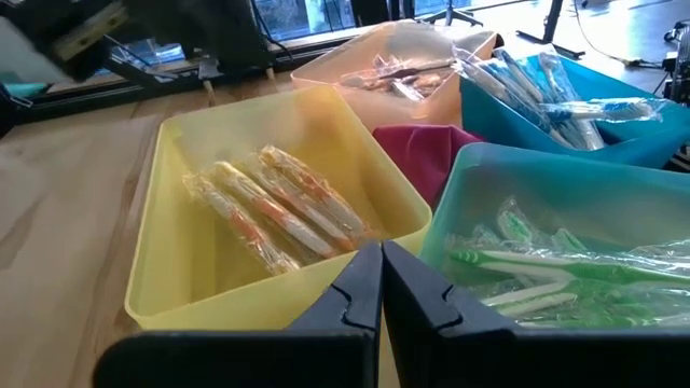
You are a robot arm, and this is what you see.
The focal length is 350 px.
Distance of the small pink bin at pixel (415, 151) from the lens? 30.6 centimetres.
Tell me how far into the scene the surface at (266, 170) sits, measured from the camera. 37.4 centimetres.
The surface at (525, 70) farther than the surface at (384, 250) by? 27.0 centimetres.
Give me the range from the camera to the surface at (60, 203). 37.6 centimetres.
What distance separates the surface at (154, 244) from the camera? 23.7 centimetres.
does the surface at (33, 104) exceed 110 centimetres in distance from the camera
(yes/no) No.
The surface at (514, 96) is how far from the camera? 33.9 centimetres.
